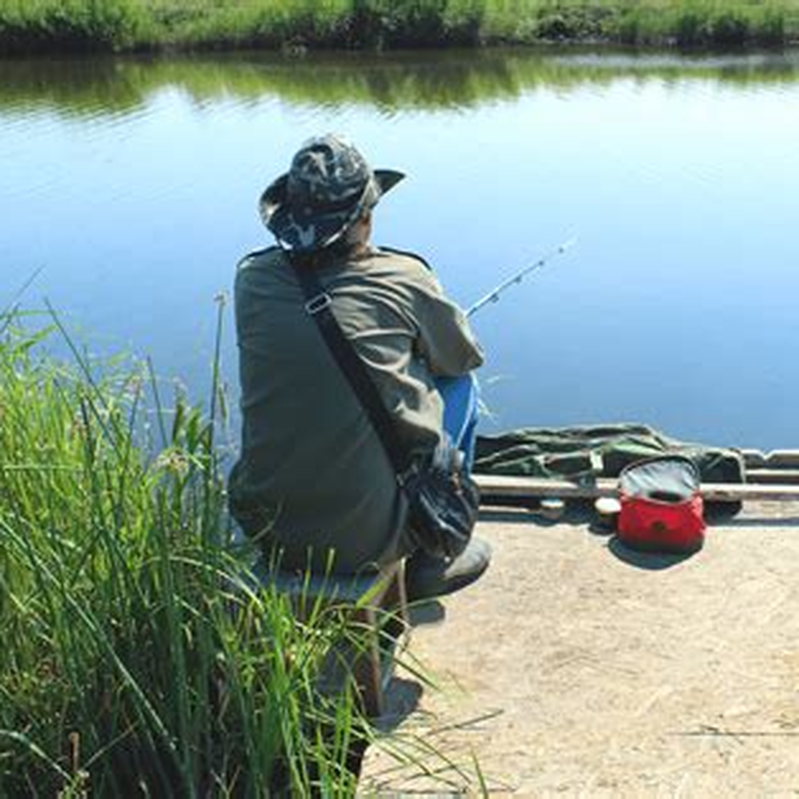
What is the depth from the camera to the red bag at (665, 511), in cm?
380.7
